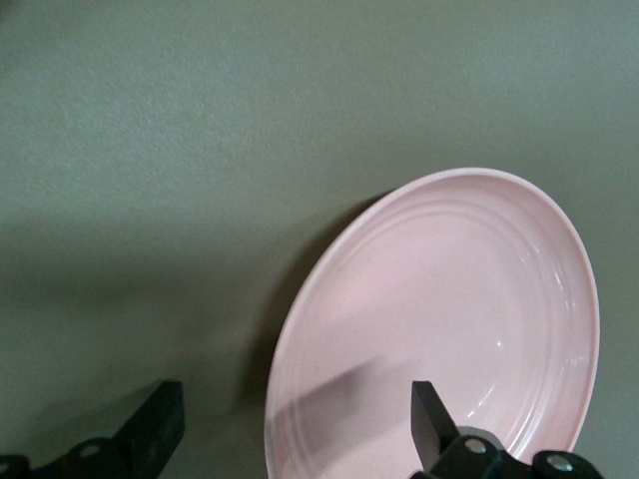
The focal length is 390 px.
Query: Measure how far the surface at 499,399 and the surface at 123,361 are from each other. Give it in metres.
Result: roughly 0.197 metres
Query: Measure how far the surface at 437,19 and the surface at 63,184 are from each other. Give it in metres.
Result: roughly 0.175 metres
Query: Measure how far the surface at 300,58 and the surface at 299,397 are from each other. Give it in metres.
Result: roughly 0.143 metres
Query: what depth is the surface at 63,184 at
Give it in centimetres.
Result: roughly 12.8 centimetres
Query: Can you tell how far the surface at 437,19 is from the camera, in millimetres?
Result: roughly 184 millimetres
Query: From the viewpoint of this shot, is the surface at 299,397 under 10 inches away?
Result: yes
